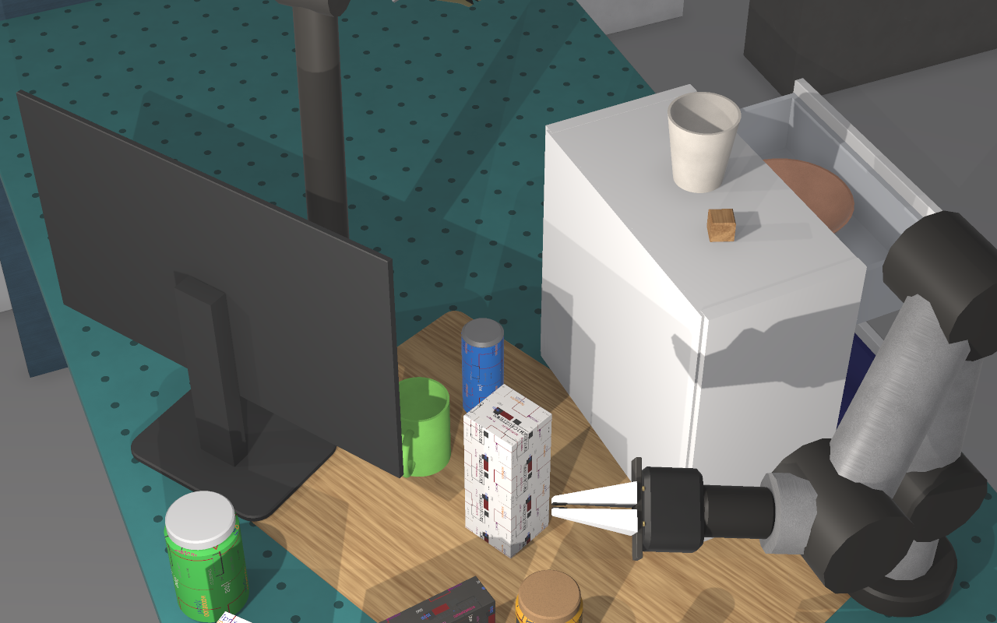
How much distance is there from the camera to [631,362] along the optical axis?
2048 millimetres

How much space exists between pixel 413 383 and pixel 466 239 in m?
0.398

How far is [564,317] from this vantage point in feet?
7.236

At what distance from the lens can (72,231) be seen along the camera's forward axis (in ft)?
6.946

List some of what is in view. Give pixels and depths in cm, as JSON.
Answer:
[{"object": "monitor", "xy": [223, 312], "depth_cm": 201.1}, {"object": "cup", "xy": [702, 139], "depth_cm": 192.5}]

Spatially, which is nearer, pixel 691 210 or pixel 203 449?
pixel 691 210

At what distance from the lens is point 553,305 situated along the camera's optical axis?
7.312ft

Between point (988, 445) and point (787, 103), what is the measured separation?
134.5cm

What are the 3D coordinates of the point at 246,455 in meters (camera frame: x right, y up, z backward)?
(-0.314, -0.180, -2.179)

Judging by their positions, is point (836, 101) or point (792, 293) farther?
point (836, 101)

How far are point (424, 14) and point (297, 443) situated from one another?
3.295 ft

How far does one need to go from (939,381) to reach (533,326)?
2.521 ft

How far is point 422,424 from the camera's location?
2106 millimetres

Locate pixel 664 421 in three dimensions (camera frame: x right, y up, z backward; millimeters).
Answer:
(190, -127, -2011)

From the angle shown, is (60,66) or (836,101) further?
(836,101)

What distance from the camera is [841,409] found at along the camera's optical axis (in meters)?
2.226

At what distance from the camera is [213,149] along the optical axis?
2.662 meters

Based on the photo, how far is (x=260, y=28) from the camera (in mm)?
2906
